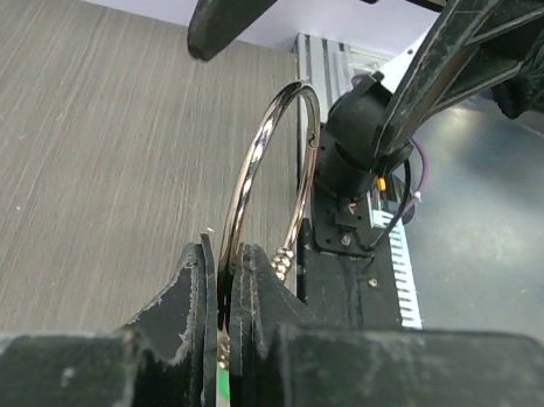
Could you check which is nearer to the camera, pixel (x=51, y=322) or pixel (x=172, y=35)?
pixel (x=51, y=322)
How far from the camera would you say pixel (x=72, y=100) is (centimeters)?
approx. 53.3 centimetres
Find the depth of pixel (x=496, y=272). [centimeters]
approx. 56.5 centimetres
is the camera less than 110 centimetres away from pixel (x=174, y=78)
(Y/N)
Y
